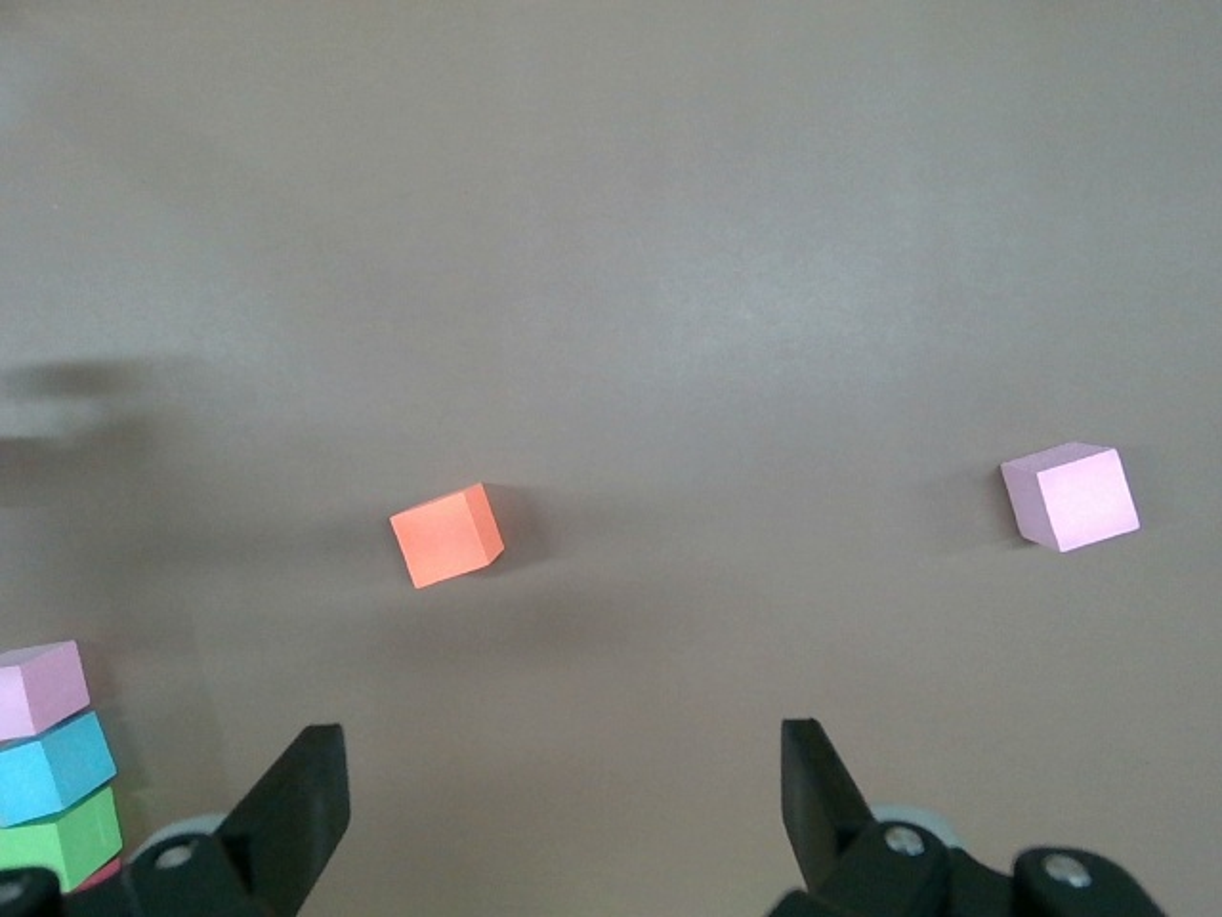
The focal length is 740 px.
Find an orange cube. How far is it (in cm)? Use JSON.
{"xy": [447, 533], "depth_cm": 56.0}
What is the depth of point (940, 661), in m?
0.605
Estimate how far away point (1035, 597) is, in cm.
59.5
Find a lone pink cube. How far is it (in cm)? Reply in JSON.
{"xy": [1068, 497], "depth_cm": 52.7}
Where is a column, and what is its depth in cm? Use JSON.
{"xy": [46, 755], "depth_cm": 60.3}
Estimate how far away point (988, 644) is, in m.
0.602
